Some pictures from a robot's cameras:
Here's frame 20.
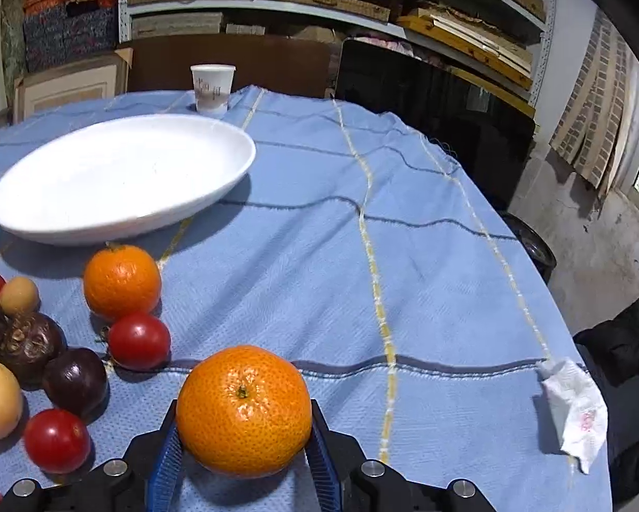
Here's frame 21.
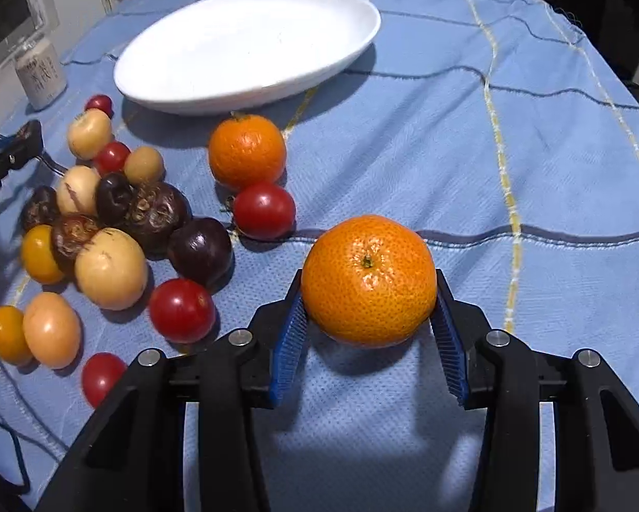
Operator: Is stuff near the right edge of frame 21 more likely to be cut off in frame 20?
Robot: No
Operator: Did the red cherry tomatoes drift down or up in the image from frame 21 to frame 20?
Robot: Down
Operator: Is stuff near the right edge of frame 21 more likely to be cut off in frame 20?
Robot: No
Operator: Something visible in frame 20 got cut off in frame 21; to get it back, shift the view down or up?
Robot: Up
